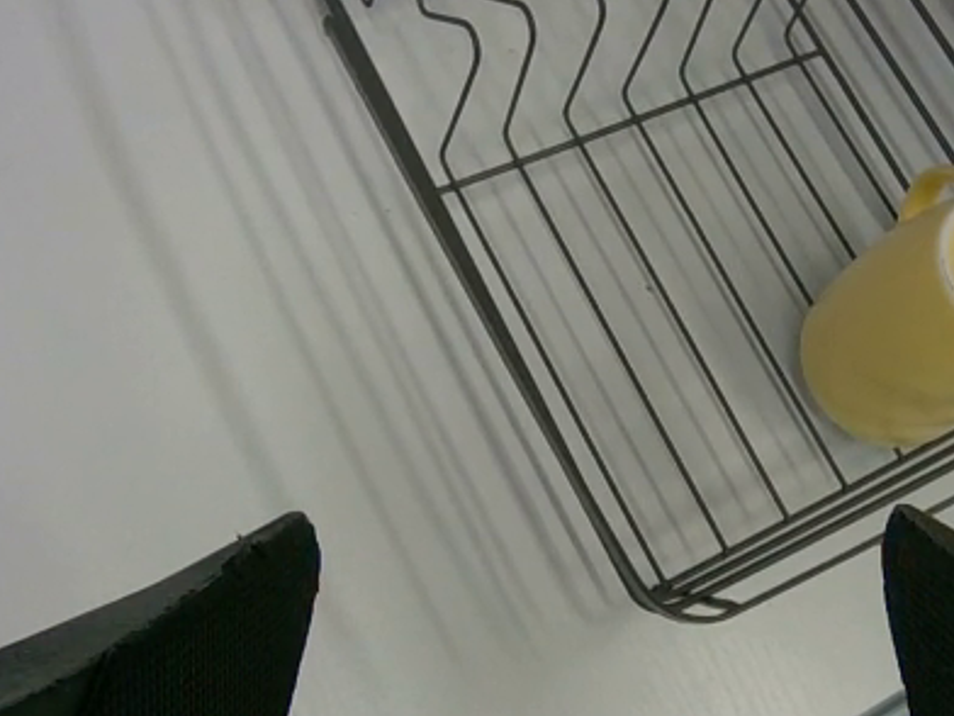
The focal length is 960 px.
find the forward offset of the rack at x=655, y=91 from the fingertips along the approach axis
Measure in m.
Approx. 0.334 m
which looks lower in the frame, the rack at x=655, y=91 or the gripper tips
The gripper tips
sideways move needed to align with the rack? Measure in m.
Right by 0.028 m
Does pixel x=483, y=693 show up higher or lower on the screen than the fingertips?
Lower
